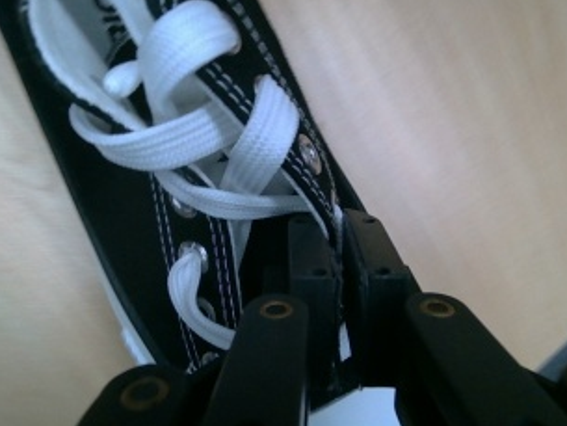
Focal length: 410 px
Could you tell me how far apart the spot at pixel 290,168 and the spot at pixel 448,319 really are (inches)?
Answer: I get 1.9 inches.
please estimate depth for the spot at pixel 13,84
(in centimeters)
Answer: Roughly 14.8 centimeters from the viewpoint.
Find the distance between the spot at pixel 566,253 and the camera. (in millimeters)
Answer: The spot at pixel 566,253 sits about 228 millimeters away.
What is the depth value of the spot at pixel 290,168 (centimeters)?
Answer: About 9.5 centimeters from the camera.
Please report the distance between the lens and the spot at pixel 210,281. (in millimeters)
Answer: I'd estimate 124 millimeters.
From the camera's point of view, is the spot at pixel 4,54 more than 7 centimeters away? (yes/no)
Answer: yes
